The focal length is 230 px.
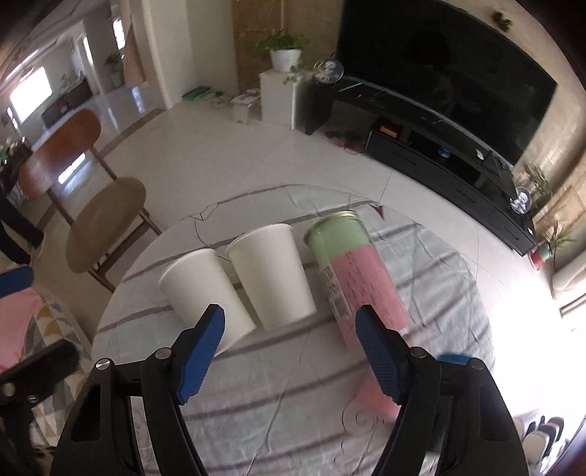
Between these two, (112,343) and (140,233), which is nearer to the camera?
(112,343)

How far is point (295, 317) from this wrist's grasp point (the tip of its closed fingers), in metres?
0.062

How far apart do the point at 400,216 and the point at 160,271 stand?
0.339 metres

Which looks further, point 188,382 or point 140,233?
point 140,233

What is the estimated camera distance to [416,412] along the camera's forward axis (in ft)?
0.143

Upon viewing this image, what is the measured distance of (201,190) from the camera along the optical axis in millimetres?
1263

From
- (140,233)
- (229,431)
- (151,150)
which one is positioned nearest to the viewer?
(229,431)

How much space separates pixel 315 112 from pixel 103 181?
1.801m

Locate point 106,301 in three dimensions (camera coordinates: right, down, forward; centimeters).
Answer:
(-99.1, 27.3, 91.3)

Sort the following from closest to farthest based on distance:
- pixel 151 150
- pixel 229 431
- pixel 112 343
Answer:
pixel 229 431
pixel 112 343
pixel 151 150

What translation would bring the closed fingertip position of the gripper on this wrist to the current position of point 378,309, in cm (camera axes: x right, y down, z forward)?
(7.6, 1.4, 4.9)

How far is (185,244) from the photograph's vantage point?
27.0 cm

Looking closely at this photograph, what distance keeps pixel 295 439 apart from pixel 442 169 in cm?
154.6

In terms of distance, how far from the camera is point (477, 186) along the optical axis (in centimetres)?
105.1

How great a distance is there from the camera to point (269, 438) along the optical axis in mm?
170

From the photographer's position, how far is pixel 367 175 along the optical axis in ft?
4.415

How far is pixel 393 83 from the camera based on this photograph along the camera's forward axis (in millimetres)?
1059

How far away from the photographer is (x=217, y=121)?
1652 mm

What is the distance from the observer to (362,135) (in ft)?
5.019

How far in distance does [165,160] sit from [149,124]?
87.6 centimetres

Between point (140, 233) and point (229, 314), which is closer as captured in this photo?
point (229, 314)

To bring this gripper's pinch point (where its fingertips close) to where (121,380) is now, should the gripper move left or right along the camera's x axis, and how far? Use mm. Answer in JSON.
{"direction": "left", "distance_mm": 64}

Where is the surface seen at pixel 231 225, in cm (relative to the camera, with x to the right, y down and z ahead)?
(-7.4, -3.3, 28.4)

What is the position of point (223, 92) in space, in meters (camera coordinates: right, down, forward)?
(-0.723, -1.771, 1.989)

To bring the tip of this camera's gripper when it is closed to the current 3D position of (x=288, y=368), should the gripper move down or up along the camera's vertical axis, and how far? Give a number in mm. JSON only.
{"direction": "down", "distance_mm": 83}

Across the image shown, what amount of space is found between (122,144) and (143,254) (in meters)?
2.238

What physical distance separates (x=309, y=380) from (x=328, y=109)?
1.908 meters
